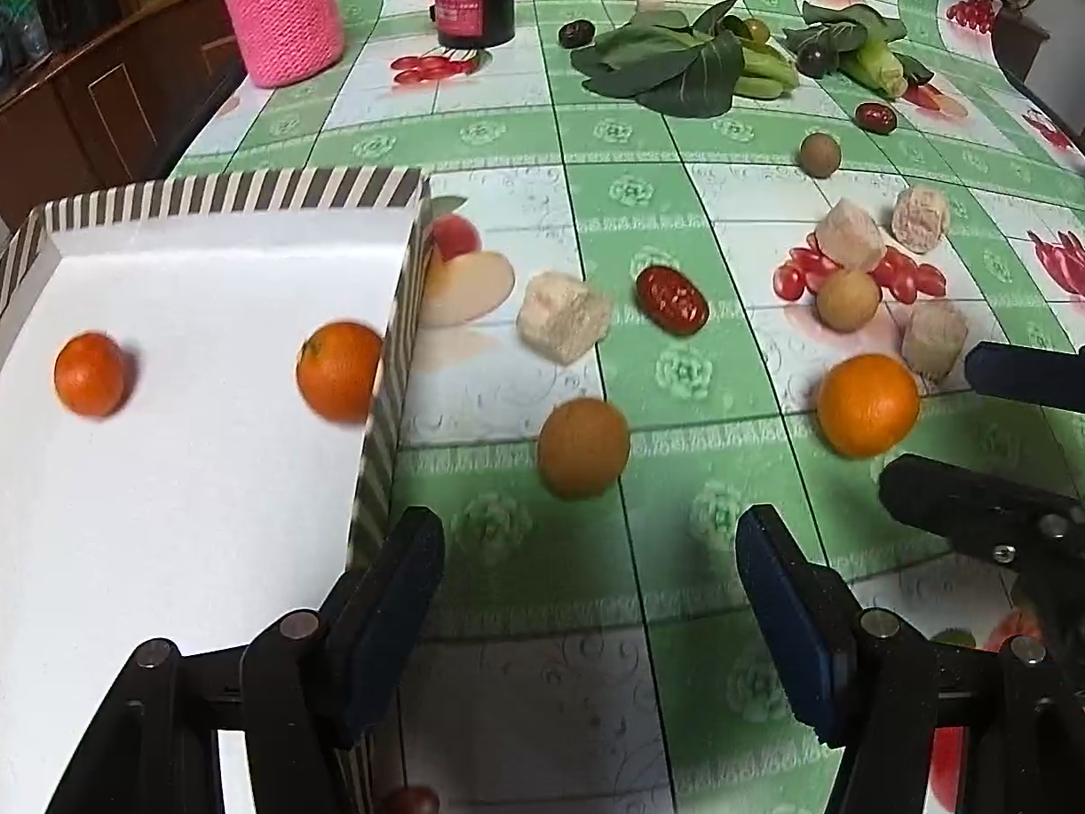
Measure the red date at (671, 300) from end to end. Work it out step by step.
Physical size ~ 2.9 cm
Edge pixels: (641, 270), (700, 329)
Size in the image = sqrt((700 - 641)**2 + (329 - 270)**2) = 83 px
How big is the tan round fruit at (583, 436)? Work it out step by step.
Physical size ~ 2.7 cm
Edge pixels: (583, 398), (583, 497)
Size in the image = 497 - 398 = 99 px
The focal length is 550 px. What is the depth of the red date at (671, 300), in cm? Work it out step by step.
Distance = focal length * physical size / size in the image = 550 * 2.9 / 83 = 19.2 cm
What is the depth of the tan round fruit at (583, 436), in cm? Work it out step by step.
Distance = focal length * physical size / size in the image = 550 * 2.7 / 99 = 15.0 cm
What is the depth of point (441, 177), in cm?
24.0
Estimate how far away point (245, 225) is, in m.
0.190
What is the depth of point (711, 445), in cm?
16.9
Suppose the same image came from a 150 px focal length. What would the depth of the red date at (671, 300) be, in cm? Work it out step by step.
Distance = focal length * physical size / size in the image = 150 * 2.9 / 83 = 5.2 cm
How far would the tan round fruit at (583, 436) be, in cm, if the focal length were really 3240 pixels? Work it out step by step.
Distance = focal length * physical size / size in the image = 3240 * 2.7 / 99 = 88.4 cm
